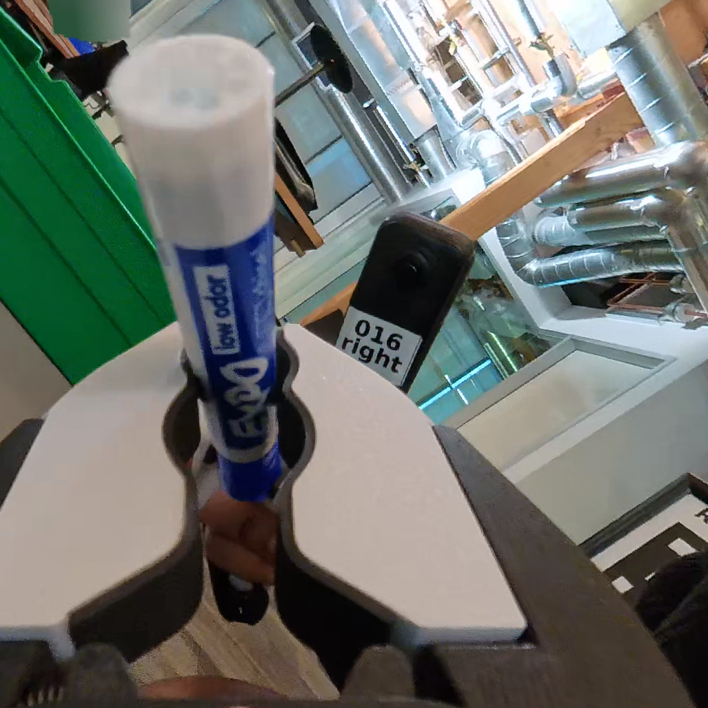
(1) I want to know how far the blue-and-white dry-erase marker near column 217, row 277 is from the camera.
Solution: 0.08 m.
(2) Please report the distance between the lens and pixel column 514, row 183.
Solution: 3.10 m.
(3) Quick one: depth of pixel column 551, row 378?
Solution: 4.15 m.
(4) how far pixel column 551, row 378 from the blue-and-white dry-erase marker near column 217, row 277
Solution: 4.28 m.
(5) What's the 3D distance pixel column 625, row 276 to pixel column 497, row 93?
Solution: 1.55 m.
